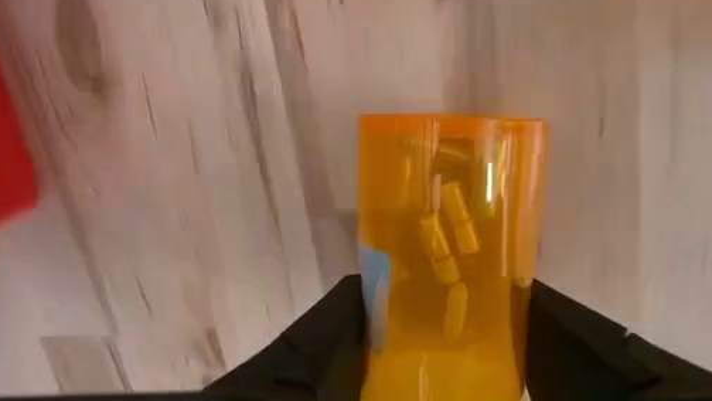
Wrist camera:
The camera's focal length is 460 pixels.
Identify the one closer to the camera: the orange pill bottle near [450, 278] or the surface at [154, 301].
The orange pill bottle near [450, 278].
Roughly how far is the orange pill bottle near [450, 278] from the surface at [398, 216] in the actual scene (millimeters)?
15 millimeters.
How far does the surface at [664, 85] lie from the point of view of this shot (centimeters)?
9.5 centimeters.
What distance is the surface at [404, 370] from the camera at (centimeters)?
8.7 centimeters.
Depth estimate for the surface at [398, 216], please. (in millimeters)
87 millimeters.
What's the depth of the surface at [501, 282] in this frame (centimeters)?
8.5 centimeters.
